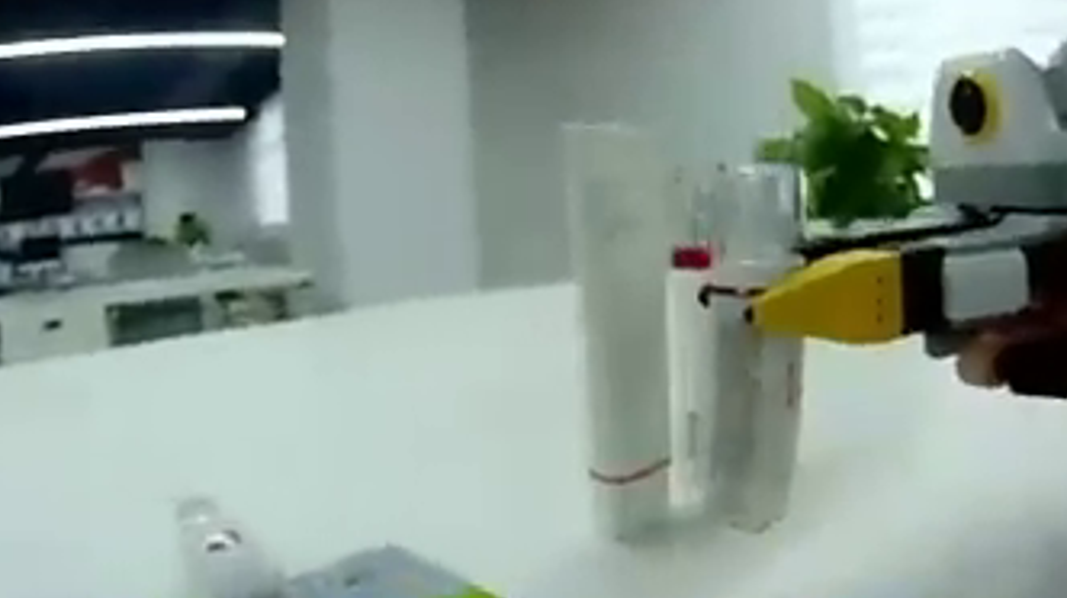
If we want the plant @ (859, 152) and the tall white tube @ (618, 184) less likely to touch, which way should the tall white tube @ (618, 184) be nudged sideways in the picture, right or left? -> left
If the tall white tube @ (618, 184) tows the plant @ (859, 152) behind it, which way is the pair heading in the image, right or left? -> left
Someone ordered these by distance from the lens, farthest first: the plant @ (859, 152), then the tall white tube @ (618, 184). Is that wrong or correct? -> correct
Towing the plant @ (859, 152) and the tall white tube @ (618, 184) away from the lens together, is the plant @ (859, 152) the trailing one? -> no
